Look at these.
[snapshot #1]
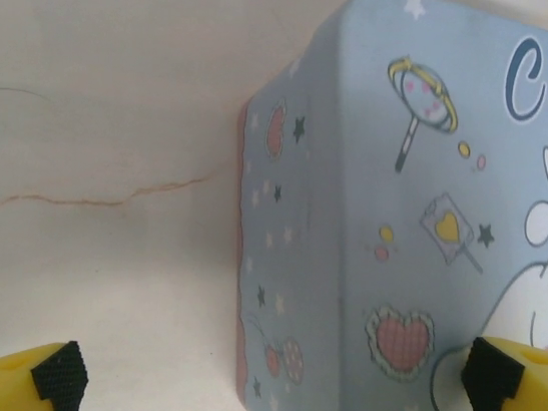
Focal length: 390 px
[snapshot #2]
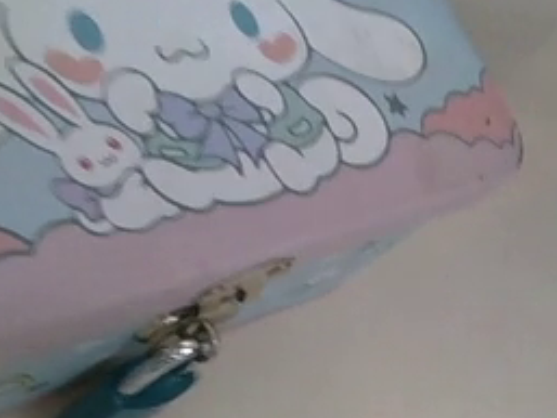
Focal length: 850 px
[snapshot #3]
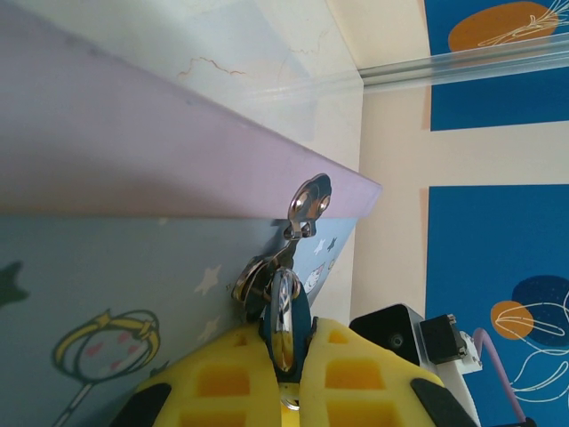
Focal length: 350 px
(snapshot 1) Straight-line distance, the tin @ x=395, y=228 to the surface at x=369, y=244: 0.3 inches.
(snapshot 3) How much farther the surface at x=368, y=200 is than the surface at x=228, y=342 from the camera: 2.1 inches.
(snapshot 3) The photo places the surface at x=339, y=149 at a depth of 22.4 inches.
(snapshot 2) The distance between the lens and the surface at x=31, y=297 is 4.6 inches.
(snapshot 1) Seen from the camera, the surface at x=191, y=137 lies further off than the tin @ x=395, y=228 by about 2.2 inches.
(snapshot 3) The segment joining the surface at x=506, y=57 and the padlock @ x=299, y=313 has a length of 29.1 inches.
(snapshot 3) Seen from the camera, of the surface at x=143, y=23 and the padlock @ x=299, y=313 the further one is the surface at x=143, y=23.
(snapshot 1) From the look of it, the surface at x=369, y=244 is 3.3 inches from the camera.
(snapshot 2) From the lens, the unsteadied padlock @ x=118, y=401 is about 6.7 inches away.
